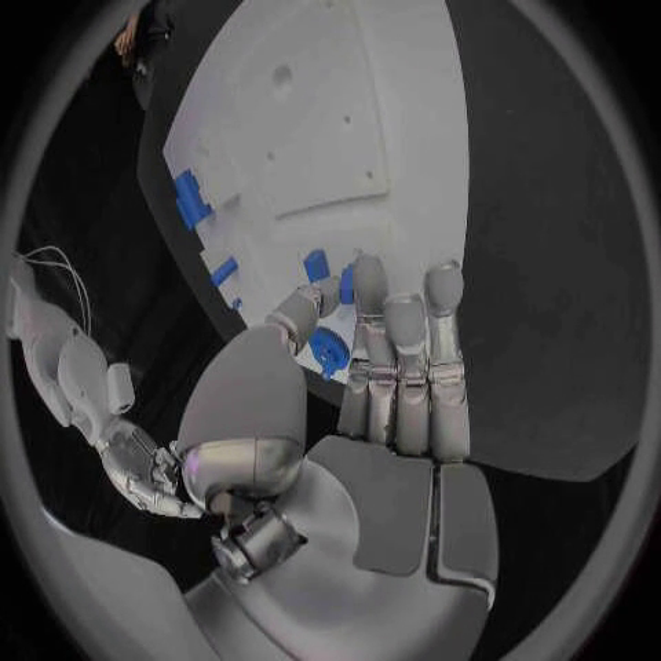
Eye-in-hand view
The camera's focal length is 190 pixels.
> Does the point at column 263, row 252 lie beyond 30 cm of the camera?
no
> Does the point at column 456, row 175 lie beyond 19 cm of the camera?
no
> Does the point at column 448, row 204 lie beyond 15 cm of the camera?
no
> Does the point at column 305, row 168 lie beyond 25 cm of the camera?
no
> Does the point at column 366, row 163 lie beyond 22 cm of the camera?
no
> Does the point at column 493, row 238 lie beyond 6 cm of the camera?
yes
